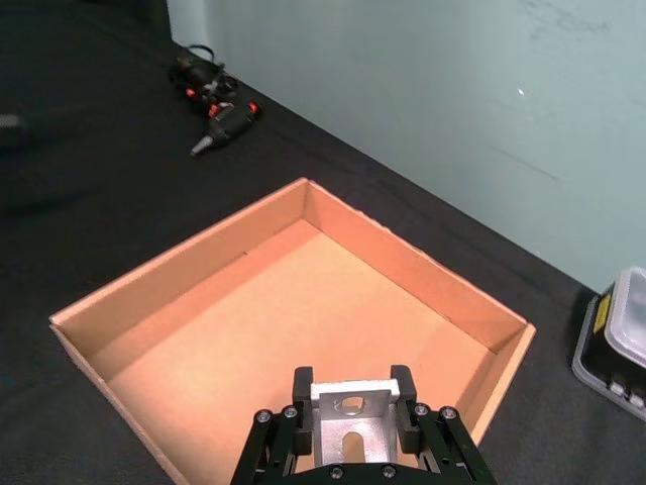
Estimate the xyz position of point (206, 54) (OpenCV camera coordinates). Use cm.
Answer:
(-28.2, -46.1, 96.2)

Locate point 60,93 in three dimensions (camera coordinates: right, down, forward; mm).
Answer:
(-285, -163, 428)

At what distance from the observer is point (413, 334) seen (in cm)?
27.9

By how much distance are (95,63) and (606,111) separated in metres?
0.645

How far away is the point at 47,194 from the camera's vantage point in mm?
318

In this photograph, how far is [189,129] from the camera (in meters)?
0.418

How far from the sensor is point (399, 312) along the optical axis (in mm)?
291

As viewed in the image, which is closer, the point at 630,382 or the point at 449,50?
the point at 630,382

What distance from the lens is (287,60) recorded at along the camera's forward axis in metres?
0.822

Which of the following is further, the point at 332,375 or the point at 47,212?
the point at 47,212

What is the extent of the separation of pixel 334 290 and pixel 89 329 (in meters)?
0.159

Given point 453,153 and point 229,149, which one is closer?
point 229,149

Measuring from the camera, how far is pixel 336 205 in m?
0.313

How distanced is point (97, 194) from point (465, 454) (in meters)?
0.328

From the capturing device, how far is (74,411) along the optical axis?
0.210 metres

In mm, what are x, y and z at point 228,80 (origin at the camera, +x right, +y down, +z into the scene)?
(-98, -172, 416)

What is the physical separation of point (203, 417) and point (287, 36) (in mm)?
770

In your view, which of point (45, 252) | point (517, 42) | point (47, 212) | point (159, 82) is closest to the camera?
point (45, 252)

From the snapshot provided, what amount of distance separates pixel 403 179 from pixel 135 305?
0.284 metres

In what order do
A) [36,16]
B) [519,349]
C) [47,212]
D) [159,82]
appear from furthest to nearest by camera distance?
[36,16] > [159,82] > [47,212] > [519,349]

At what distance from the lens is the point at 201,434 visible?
0.211 meters

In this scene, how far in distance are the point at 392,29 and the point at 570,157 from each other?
0.336 metres

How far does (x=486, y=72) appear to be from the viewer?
572 mm
